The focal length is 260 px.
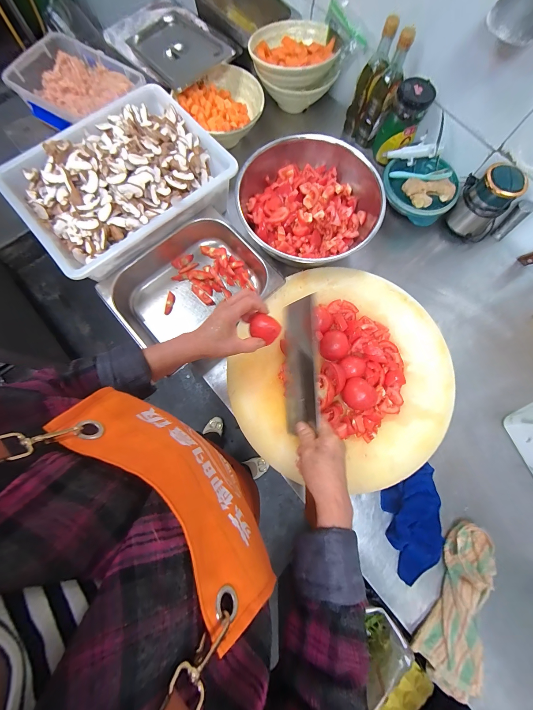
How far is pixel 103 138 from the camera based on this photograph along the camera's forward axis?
566 millimetres

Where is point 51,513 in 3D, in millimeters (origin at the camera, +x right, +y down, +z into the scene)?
(-135, 99, 166)

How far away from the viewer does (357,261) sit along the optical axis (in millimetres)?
652

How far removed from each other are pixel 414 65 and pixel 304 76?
0.249 metres

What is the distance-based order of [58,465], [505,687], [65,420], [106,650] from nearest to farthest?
[106,650] < [58,465] < [65,420] < [505,687]

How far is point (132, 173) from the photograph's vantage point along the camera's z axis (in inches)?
20.98

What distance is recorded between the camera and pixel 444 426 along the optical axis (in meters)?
0.504

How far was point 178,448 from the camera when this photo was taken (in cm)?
26.0

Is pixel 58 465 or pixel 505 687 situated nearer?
pixel 58 465

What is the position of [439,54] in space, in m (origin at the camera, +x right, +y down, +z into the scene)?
(0.369, -0.640, 0.563)

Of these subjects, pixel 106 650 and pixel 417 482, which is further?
pixel 417 482

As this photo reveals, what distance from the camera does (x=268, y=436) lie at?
0.503 m

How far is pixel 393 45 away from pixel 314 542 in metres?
0.958

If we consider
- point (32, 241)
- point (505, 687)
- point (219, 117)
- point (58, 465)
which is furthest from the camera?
point (32, 241)

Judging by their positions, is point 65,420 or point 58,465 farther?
point 65,420

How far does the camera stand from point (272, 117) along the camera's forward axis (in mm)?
800

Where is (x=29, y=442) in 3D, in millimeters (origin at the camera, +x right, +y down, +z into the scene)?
(-178, 65, 198)

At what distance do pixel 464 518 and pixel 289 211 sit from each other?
2.398ft

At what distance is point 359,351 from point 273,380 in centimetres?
18.1

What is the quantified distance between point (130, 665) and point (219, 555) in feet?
0.271

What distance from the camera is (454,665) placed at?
45.7cm

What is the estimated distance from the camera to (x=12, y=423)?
205mm

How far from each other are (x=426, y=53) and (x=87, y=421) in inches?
37.09
